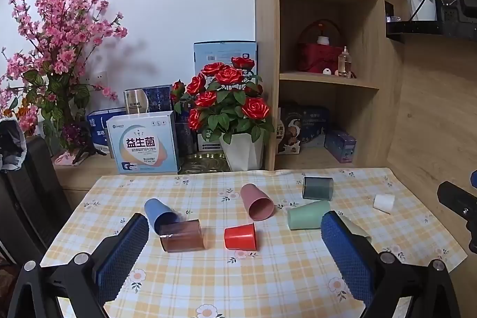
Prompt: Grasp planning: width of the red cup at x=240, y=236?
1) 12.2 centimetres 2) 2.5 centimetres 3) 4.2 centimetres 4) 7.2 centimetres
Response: 4)

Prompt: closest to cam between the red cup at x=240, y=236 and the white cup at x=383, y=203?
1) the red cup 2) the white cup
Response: 1)

